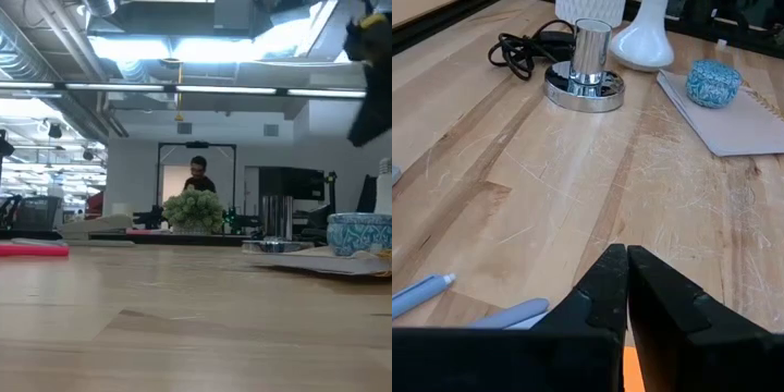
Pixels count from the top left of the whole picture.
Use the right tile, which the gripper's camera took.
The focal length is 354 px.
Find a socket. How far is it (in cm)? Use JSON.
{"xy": [585, 79], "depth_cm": 40.1}
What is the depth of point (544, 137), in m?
0.351
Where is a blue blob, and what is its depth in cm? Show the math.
Pixel: (712, 83)
Edges: (688, 74), (736, 95)
Apparent size = √((736 - 688)² + (95 - 74)²) = 52 px
Physical size ≈ 6.1 cm
Distance from the camera = focal length × physical size / apparent size = 354 × 6.1 / 52 = 41.5 cm
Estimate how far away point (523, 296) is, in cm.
22.2
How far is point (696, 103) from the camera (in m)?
0.441
